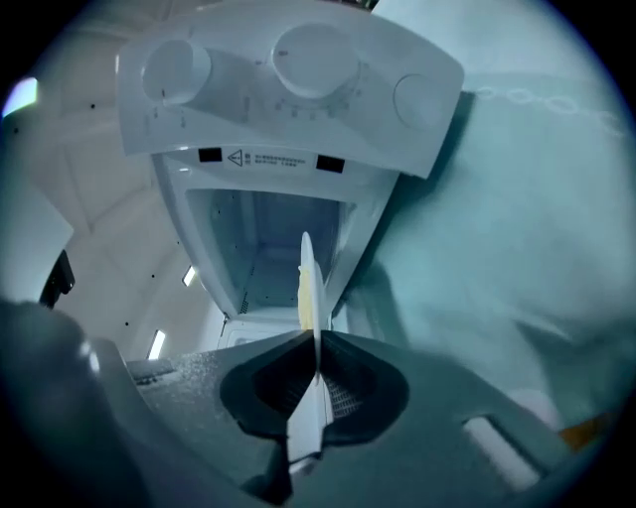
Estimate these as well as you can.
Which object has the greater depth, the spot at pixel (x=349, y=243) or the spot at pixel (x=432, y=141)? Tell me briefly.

The spot at pixel (x=349, y=243), by depth.

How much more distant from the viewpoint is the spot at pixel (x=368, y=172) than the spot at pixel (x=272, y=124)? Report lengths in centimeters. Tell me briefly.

My estimate is 4.8 centimetres.

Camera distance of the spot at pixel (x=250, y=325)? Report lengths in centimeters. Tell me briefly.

That's 28.2 centimetres.

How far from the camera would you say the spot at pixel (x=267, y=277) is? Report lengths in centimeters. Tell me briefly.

36.7 centimetres.

